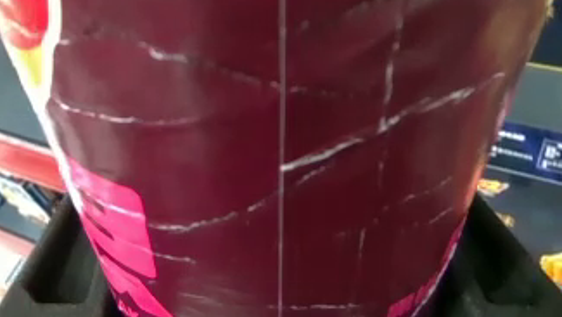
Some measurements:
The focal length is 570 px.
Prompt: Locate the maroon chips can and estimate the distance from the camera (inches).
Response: [279, 64], 1.9 inches

